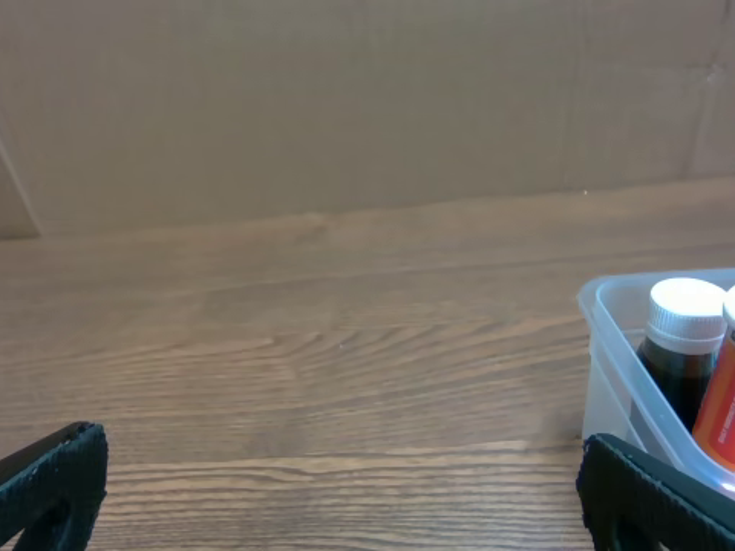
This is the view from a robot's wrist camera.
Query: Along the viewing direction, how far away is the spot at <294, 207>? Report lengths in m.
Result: 0.614 meters.
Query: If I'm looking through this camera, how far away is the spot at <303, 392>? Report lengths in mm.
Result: 345 millimeters.
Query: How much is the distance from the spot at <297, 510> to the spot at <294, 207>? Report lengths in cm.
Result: 41.0 centimeters.
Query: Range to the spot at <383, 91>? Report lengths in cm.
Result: 54.9 centimeters.
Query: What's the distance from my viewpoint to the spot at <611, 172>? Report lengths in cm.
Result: 60.4 centimeters.
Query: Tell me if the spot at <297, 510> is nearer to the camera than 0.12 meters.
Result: No.
